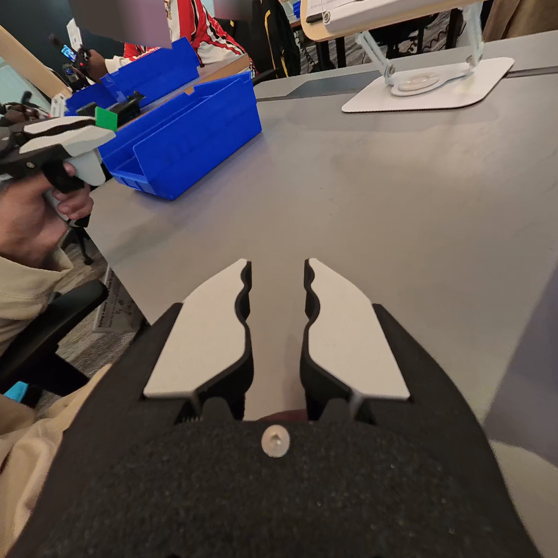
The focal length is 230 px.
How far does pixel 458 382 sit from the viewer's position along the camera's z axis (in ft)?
0.465

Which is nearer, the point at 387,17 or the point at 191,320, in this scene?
the point at 191,320

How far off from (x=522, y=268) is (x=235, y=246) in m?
0.265

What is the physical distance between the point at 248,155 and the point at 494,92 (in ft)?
1.269

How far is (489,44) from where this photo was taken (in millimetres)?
435

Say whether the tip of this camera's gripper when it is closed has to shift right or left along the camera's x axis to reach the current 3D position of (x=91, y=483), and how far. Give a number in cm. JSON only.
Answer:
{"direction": "left", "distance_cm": 3.6}

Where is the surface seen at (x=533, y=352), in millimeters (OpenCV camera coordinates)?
(152, 44, 139)

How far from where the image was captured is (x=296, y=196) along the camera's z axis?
1.054 ft

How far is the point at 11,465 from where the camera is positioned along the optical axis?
0.229 m

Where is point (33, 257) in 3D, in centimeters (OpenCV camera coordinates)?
(-34.3, -2.9, 32.7)

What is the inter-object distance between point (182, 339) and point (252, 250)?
210 millimetres

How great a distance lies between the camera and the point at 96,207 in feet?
1.798

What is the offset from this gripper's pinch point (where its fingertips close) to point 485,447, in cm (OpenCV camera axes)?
(4.7, 4.7, -9.1)

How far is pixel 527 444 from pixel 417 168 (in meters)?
0.272

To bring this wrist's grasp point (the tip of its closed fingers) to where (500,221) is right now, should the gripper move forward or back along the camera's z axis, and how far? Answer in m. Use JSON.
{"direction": "forward", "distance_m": 0.057}

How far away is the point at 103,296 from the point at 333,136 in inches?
18.81

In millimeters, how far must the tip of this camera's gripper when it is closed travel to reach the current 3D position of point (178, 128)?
384

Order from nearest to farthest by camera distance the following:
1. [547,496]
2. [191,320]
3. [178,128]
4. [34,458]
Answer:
[191,320], [547,496], [34,458], [178,128]

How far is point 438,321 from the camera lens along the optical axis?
0.166 meters

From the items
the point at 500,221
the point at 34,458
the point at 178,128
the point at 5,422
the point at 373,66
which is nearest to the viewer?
the point at 500,221

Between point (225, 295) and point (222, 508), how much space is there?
6.7cm

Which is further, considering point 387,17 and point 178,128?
point 178,128

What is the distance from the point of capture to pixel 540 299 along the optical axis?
155 millimetres

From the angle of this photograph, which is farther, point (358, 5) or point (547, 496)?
point (358, 5)

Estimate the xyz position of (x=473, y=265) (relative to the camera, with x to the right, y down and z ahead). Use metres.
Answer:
(0.153, -0.010, 0.184)

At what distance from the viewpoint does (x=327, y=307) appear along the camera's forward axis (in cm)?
9.1

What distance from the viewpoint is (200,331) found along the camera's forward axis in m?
0.080
